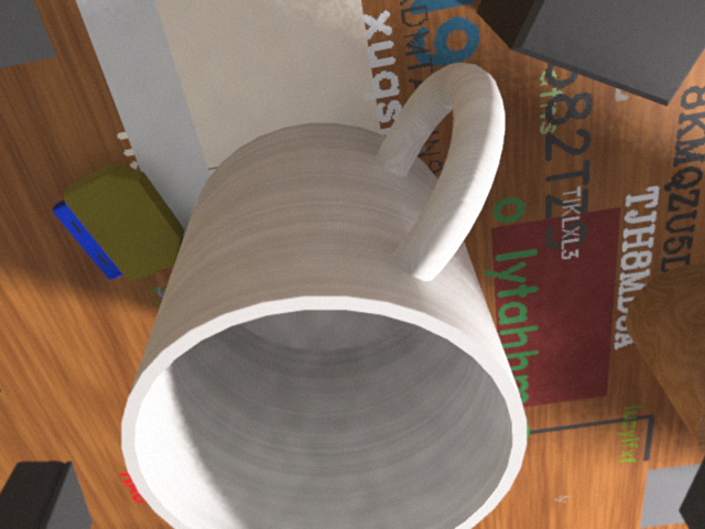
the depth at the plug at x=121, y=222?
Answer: From where the picture was taken, the plug at x=121, y=222 is about 7.6 in away.
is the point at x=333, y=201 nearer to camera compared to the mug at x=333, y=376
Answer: Yes
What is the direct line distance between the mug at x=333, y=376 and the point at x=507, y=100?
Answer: The segment joining the mug at x=333, y=376 and the point at x=507, y=100 has a length of 4.2 in.
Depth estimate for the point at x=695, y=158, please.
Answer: The z-distance from the camera to the point at x=695, y=158 is 7.9 in.
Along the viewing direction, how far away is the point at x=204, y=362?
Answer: Looking through the camera, the point at x=204, y=362 is about 7.6 in away.
